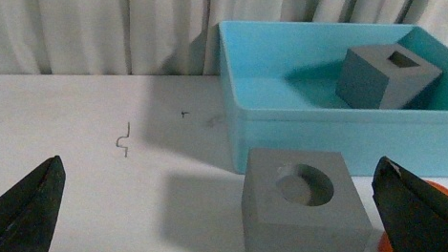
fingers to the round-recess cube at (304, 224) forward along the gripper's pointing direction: 12.4 centimeters.
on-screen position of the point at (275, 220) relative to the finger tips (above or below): Below.
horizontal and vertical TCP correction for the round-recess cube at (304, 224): Right: 9.1 centimeters, down: 17.7 centimeters.
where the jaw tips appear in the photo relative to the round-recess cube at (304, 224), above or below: Above.
